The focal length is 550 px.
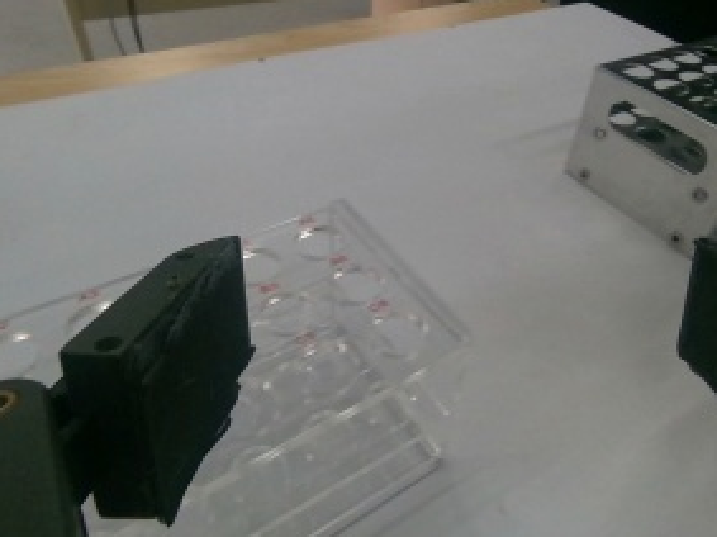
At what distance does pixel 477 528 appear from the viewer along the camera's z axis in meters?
0.19

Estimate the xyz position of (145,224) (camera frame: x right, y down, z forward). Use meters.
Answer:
(-0.114, -0.024, 0.308)

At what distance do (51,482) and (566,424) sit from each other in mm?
208

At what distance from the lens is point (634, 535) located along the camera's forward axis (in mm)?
189

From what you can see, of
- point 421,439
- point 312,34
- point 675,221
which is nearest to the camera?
point 421,439

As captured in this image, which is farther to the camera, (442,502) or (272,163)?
(272,163)

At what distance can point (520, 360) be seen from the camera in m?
0.24

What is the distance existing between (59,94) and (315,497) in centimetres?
39.8

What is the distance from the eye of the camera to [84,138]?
0.37 m

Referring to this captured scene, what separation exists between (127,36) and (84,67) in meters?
1.17

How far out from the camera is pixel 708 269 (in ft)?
0.28

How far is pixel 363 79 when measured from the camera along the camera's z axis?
442 mm

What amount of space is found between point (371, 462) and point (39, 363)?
4.51 inches

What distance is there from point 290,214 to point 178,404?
0.25 m

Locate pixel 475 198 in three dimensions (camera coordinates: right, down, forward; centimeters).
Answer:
(7.2, -4.3, 33.1)

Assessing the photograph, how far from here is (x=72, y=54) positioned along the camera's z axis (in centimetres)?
207.1

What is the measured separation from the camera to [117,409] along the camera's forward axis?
6.7 cm

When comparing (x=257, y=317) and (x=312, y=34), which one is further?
(x=312, y=34)

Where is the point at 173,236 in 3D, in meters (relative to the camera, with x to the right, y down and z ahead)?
(-0.097, -0.017, 0.302)

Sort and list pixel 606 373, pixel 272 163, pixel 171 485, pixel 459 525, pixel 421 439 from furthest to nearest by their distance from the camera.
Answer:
pixel 272 163 → pixel 606 373 → pixel 421 439 → pixel 459 525 → pixel 171 485

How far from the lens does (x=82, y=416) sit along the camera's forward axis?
2.68 inches

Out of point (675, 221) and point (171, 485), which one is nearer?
point (171, 485)

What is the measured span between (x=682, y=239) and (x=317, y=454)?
232mm
